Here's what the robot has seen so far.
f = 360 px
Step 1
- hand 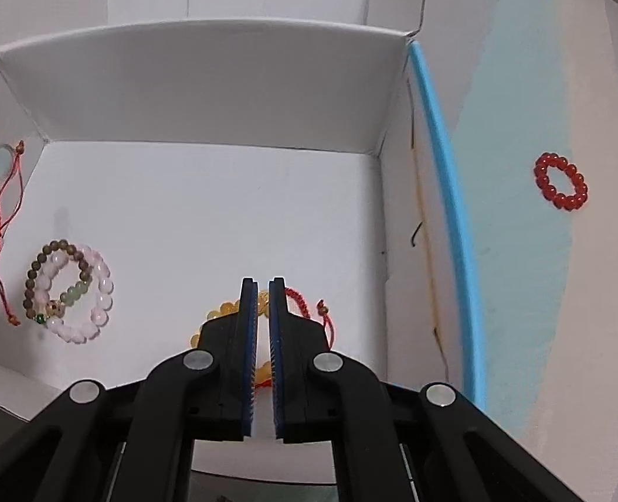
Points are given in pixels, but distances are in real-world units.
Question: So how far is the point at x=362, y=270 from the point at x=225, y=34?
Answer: 18.4 cm or so.

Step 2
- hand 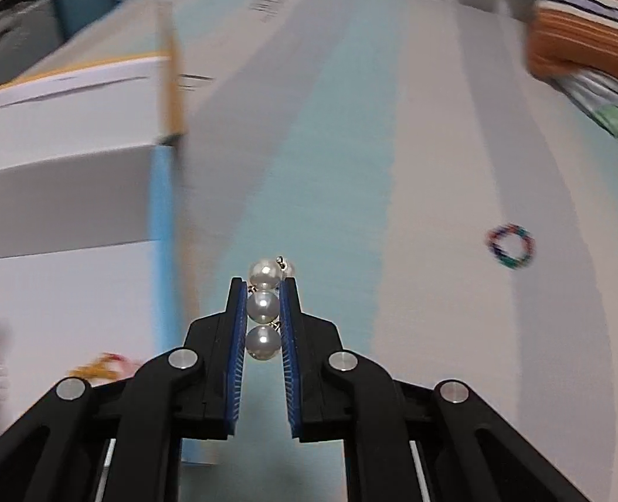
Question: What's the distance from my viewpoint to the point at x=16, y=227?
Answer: Roughly 27.6 cm.

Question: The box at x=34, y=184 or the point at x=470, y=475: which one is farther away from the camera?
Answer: The box at x=34, y=184 is farther.

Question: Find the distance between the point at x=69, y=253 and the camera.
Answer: Maybe 32.0 cm.

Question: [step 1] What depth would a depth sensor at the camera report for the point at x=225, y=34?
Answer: 19.5 cm or so.

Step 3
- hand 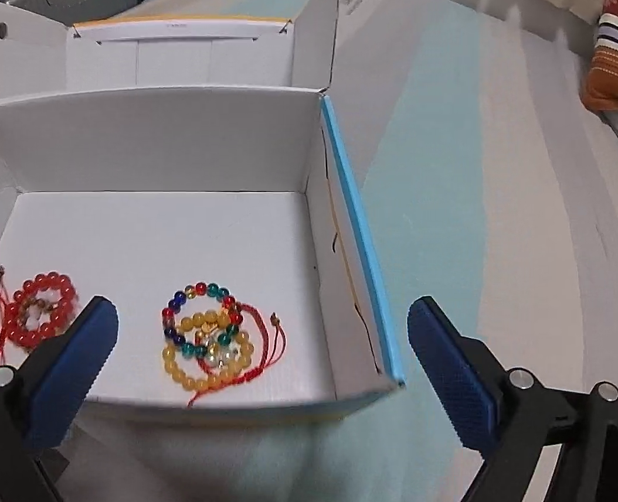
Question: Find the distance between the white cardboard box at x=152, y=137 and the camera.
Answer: Around 28.4 cm.

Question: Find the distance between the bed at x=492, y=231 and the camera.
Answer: Around 38.0 cm.

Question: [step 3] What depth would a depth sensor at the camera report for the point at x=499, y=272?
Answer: Estimated at 34.5 cm.

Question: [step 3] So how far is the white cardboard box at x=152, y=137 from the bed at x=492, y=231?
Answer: Close to 37.1 cm.

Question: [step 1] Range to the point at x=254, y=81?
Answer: Approximately 23.0 cm.

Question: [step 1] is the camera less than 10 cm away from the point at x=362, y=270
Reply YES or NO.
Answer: NO.

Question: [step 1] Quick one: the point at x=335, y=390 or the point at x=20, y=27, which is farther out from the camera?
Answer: Probably the point at x=20, y=27.

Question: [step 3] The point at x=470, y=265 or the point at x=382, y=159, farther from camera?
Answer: The point at x=382, y=159, by depth.

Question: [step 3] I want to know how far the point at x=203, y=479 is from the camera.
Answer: It's roughly 21.3 cm from the lens.

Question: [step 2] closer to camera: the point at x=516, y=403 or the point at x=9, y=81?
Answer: The point at x=516, y=403 is closest.

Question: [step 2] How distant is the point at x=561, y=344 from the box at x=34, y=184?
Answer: They're about 53.5 cm apart.

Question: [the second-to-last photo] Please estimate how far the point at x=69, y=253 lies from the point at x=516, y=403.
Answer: Approximately 46.4 cm.

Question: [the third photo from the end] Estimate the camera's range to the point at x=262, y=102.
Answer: Its depth is about 24.7 cm.

